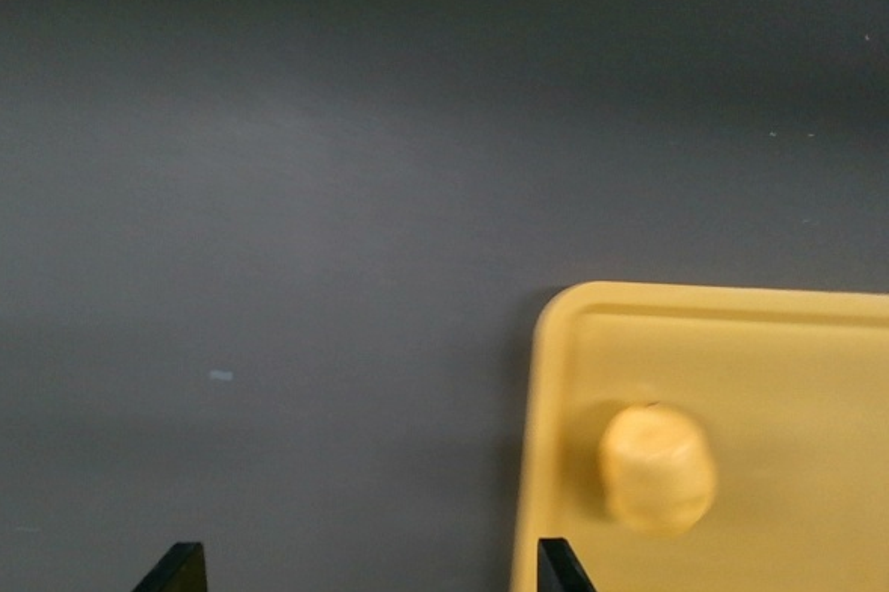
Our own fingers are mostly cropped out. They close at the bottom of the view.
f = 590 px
If I want the jaws centered on the orange-yellow tray at (779, 373) vertically in the wrist view, how far up or down do I go?
A. 0.032 m down
B. 0.032 m up
B
Tell me if the orange-yellow tray at (779, 373) is further right than the fingers.
A. No
B. Yes
B
From the tips of the fingers, how far forward along the approach axis is the orange-yellow tray at (779, 373)?
A. 0.096 m
B. 0.232 m
C. 0.149 m
B
